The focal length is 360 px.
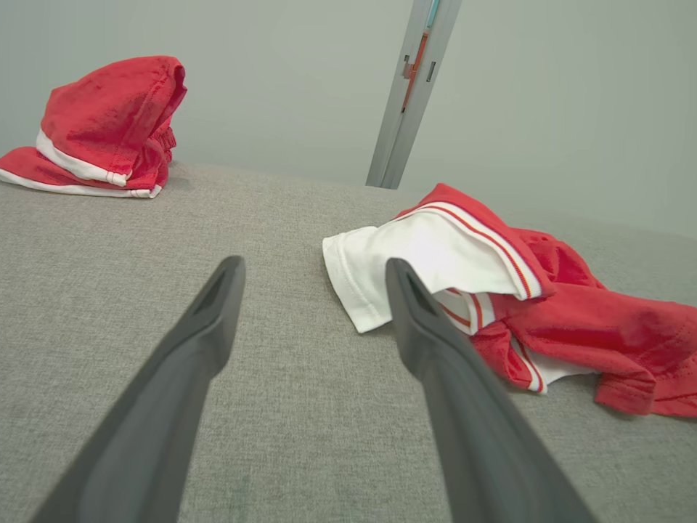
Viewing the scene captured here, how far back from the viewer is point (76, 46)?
1.795 ft

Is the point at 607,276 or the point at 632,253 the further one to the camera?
the point at 632,253

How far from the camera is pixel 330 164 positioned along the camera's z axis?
74.7 centimetres

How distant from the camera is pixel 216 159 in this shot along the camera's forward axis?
2.304 feet

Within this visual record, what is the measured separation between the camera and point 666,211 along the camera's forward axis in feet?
3.050

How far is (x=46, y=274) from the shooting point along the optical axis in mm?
217

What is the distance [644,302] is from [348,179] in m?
0.593

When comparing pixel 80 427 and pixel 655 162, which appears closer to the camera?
pixel 80 427

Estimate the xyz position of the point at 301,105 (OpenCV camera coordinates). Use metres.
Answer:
(-0.090, -0.301, 0.666)

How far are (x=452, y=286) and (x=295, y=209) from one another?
7.57 inches

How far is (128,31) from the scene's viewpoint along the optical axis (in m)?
0.550

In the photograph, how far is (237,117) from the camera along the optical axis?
661 millimetres

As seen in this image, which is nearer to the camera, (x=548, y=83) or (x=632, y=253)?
(x=632, y=253)

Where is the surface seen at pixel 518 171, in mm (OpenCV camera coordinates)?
(367, -197, 813)

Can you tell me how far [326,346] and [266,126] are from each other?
576 millimetres

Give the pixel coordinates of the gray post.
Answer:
(412, 95)

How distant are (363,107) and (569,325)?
57.1cm

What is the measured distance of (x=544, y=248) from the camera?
296 millimetres
